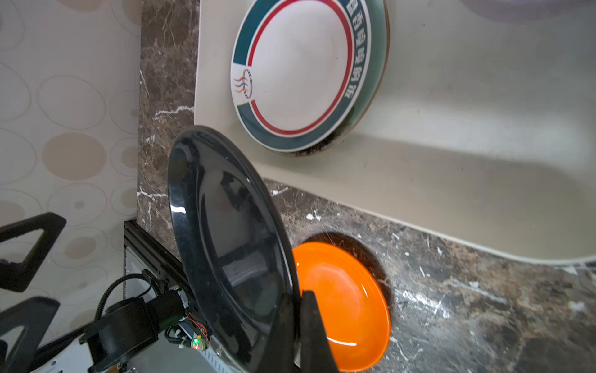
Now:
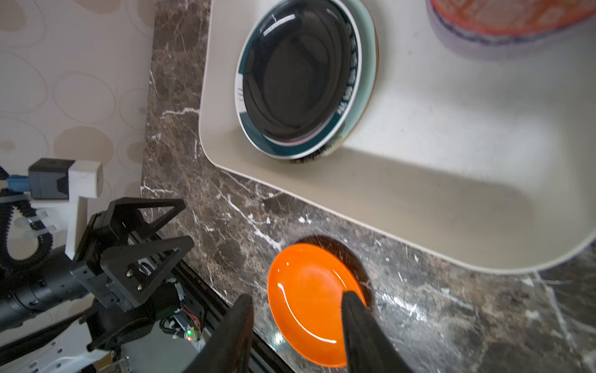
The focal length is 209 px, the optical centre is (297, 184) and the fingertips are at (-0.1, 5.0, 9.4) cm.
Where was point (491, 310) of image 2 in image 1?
[527, 304]
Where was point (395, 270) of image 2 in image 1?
[416, 264]
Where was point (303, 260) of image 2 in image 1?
[314, 260]
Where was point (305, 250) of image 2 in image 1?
[315, 248]
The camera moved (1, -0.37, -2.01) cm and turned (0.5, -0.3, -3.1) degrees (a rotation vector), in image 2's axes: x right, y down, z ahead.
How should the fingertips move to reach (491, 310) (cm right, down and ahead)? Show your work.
Same point in image 1: (527, 304)
Lens distortion: small
With the camera's turn undone = (527, 304) rotated by (-0.5, 0.3, 3.1) degrees = (524, 320)
Disparity in x = 524 - 491 = 33 px
Pixels from centre = 524 - 297 = 227 px
Depth = (focal length * move right - pixels from centre * move ahead) / disparity = (209 * 1 - 227 * (-2.01)) / 33 = (209 - (-456.27)) / 33 = 665.27 / 33 = 20.2 cm
Right of the camera ~ 18.8 cm
Down from the camera ~ 11.5 cm
From the fingertips = (right, down, depth) - fingertips = (18.8, 11.5, 20.2) - (-0.1, 5.0, 9.4) = (18.9, 6.5, 10.8) cm
Between the fingers? no
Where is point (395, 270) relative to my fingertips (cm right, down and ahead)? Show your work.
Same point in image 1: (416, 264)
Lens distortion: small
With the camera's turn undone = (416, 264) rotated by (-0.5, 0.3, 3.1) degrees = (413, 273)
Disparity in x = 413 - 395 = 18 px
Pixels from centre = 413 - 297 = 116 px
Depth = (focal length * move right - pixels from centre * move ahead) / disparity = (209 * 1 - 116 * (-2.01)) / 18 = (209 - (-233.16)) / 18 = 442.16 / 18 = 24.6 cm
Right of the camera ~ 11.5 cm
Down from the camera ~ 9.4 cm
From the fingertips = (right, down, depth) - fingertips = (11.5, 9.4, 24.6) - (-0.1, 5.0, 9.4) = (11.6, 4.4, 15.2) cm
Between the fingers? no
